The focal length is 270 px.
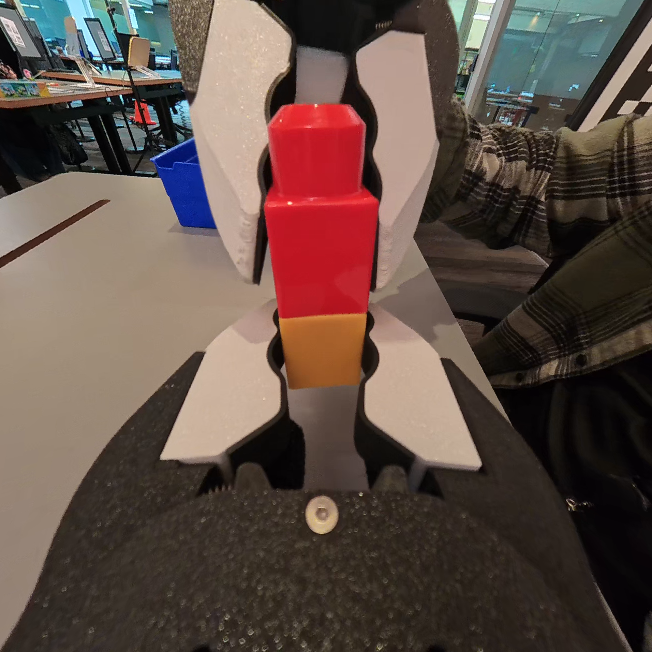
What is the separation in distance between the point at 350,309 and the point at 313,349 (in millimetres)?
22

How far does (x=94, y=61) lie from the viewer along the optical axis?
299.0cm

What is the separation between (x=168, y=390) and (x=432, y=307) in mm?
338

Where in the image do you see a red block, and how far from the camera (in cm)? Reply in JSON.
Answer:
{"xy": [320, 253], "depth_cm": 8.3}

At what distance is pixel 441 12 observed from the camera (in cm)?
10.0

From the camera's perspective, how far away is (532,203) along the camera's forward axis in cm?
33.2

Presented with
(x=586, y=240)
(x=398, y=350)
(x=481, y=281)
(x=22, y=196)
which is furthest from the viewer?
(x=481, y=281)

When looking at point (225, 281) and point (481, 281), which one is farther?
point (481, 281)

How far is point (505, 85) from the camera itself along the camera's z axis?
287.4 centimetres

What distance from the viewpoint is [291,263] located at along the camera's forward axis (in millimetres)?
84

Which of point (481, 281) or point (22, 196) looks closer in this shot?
point (22, 196)

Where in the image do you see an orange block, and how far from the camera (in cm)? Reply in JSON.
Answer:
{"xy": [322, 352], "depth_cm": 10.7}

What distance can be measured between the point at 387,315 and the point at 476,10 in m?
5.475

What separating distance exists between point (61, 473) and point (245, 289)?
0.236 meters

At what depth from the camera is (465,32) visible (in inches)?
141.39

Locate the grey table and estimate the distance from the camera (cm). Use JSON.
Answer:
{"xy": [104, 317], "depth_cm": 30.0}

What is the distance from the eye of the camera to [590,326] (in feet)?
0.939

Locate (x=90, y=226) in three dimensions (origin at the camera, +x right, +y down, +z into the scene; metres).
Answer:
(-0.384, -0.162, 0.447)

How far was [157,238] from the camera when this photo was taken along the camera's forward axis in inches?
17.15

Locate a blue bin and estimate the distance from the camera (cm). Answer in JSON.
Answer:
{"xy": [182, 190], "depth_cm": 42.4}

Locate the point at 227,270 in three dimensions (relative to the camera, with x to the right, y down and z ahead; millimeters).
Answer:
(-138, -78, 385)
